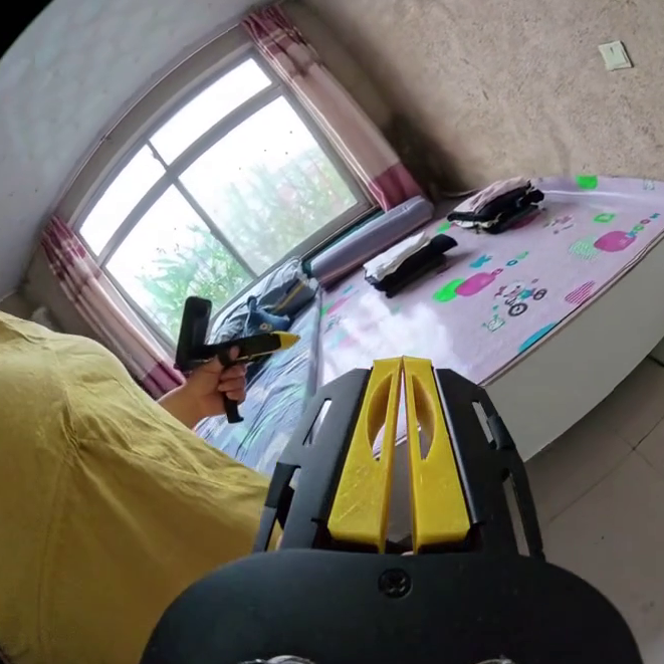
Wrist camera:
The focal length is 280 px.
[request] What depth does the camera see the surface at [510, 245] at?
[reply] 38.7 in
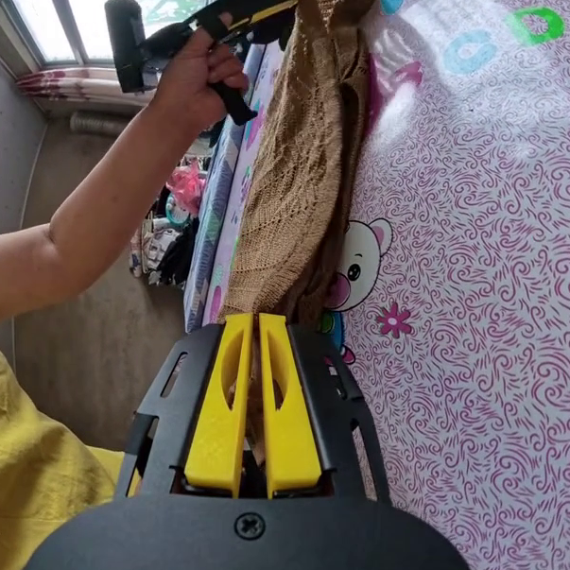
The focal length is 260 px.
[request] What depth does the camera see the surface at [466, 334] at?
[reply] 6.9 in
